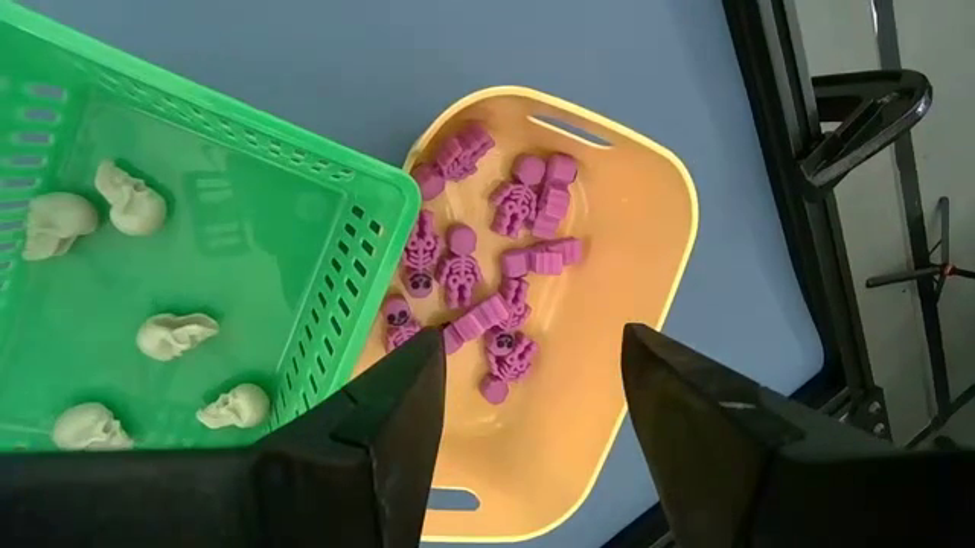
Assuming the axes x right, y down, z forward, what is the location of the cream skull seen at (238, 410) in cm relative to the camera?
Answer:
[-9.1, 5.0, 18.3]
